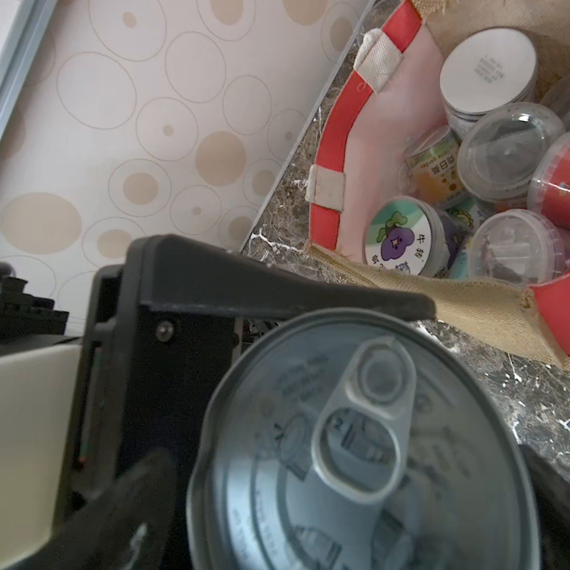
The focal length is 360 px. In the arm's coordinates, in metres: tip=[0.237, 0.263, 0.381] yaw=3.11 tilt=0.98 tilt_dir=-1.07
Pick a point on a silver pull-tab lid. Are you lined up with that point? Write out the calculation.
Silver pull-tab lid: pixel (358, 465)
Where the gripper would land if it went straight down: (554, 416)
Offset right in the image ≈ 0.017 m (as if seen from straight overhead; perspective puts the point's pixel left of the landing spot)
Offset up in the image ≈ 0.004 m
Image right, in the arm's axes = (cos(yaw), sin(yaw)) = (cos(3.11), sin(3.11)) = (-1.000, 0.032)
Image up, in the arm's axes = (-sin(yaw), cos(yaw)) = (-0.032, -1.000)
Move = offset right · image right + offset up · image up = 0.017 · (-1.000, 0.032) + 0.004 · (-0.032, -1.000) = (-0.017, -0.003) m
New position = tip + move = (0.237, 0.263) + (-0.017, -0.003) = (0.220, 0.260) m
Distance to move = √((-0.017)² + (-0.003)²) = 0.017 m
Lined up (within 0.02 m)? 0.017 < 0.02, so yes
